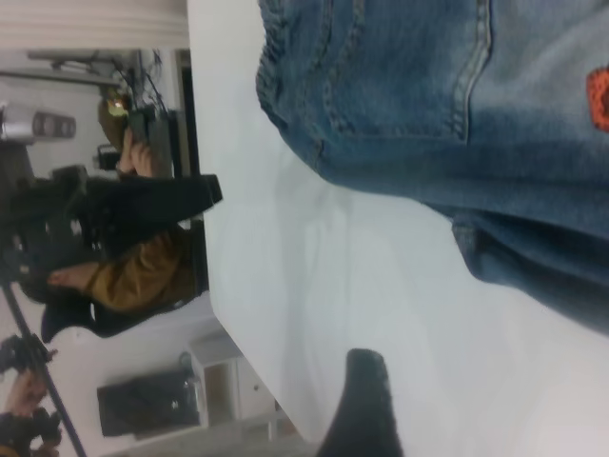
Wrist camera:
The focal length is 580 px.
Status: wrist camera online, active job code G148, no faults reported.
How far does the point at [314, 314] lie from the point of view of this shot, in centimeters? Roughly is fine.
54 centimetres
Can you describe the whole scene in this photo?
A blue denim garment lies on a white surface, with dark gripper parts reaching in from the left and the bottom. In the tilted background there are people's hands near dark equipment, and some white furniture.
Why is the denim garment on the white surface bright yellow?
The denim garment isn't yellow; it's blue.
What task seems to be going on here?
Handling or folding a denim garment
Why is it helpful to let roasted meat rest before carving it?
Resting lets the juices settle back through the meat, so less runs out when you cut it.
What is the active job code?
The active job code is G148.
